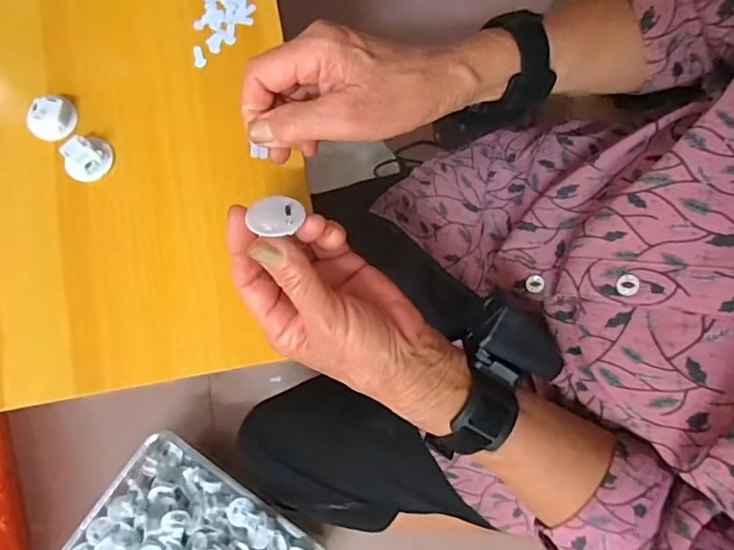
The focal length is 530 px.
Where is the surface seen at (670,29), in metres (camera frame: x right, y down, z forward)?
(0.191, -0.154, 0.334)

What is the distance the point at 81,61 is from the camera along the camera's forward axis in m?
0.388

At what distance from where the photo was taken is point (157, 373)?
0.350m

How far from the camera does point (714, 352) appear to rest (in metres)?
0.285

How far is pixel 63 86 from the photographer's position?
0.384 metres

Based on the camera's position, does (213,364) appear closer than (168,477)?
Yes

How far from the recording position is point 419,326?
1.062 ft

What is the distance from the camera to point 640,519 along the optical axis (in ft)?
1.042

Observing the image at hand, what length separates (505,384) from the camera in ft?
1.095

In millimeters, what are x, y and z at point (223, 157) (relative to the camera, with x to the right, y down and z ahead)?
(-104, -85, 386)

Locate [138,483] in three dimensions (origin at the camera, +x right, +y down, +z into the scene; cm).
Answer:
(-29.4, 26.9, 68.6)

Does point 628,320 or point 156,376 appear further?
point 156,376

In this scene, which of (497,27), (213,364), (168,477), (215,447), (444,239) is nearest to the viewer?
(497,27)

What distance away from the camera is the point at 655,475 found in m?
0.329

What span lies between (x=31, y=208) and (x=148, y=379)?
14.6 cm

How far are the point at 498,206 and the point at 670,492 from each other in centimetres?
23.8

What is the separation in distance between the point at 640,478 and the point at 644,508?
0.017 metres

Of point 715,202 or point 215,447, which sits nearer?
point 715,202

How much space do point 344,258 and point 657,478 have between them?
237mm

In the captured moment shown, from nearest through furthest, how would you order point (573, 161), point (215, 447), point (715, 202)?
point (715, 202) → point (573, 161) → point (215, 447)

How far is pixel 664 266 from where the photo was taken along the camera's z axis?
0.976 ft

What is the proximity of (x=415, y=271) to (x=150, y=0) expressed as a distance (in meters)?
0.304

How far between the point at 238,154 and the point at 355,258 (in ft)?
0.405
